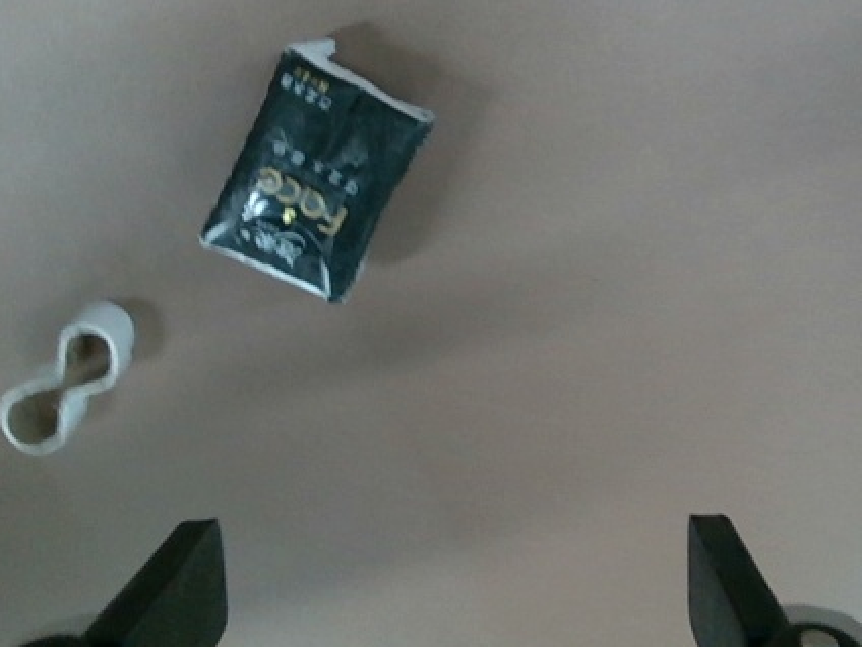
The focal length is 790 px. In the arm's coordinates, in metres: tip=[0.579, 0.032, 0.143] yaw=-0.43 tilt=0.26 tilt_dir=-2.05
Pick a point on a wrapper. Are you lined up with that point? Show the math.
Wrapper: at (318, 173)
Spot straight below the gripper: (480, 258)
Error right in the image: about -0.052 m
Error up in the image: about 0.042 m
Image right, in the arm's axes = (cos(yaw), sin(yaw)) = (cos(-0.43), sin(-0.43)) = (0.909, -0.417)
Image up, in the arm's axes = (-sin(yaw), cos(yaw)) = (0.417, 0.909)
Move = error right * image right + error up * image up = -0.052 * (0.909, -0.417) + 0.042 * (0.417, 0.909) = (-0.030, 0.060) m
New position = tip + move = (0.579, 0.032) + (-0.030, 0.060) = (0.549, 0.092) m
Length of the move = sqrt((-0.030)^2 + 0.060^2) = 0.067 m
Lined up (within 0.02 m)? 0.067 >= 0.02, so no
